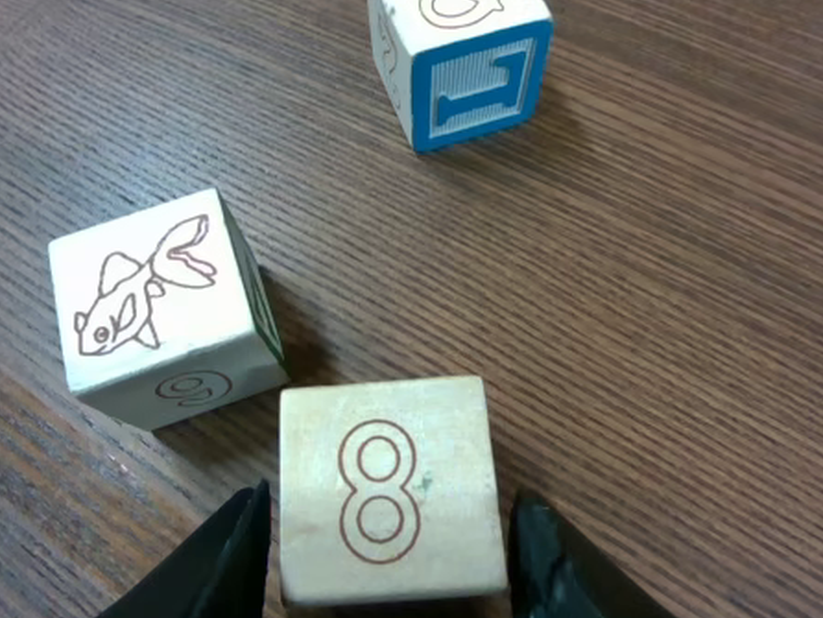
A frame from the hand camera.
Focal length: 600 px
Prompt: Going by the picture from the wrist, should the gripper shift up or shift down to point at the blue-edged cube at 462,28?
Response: Go up to aim at the blue-edged cube at 462,28.

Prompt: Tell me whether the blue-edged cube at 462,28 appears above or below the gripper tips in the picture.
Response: The blue-edged cube at 462,28 appears above the gripper tips in the picture.

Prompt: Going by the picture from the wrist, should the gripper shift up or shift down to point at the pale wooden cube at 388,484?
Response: Go up to aim at the pale wooden cube at 388,484.

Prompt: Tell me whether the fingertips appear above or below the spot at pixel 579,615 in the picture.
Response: The fingertips appear above the spot at pixel 579,615 in the picture.

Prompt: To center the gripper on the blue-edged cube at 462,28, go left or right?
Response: From what I can see, right.

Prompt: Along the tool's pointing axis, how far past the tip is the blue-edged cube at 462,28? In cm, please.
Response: Around 5.3 cm to go.

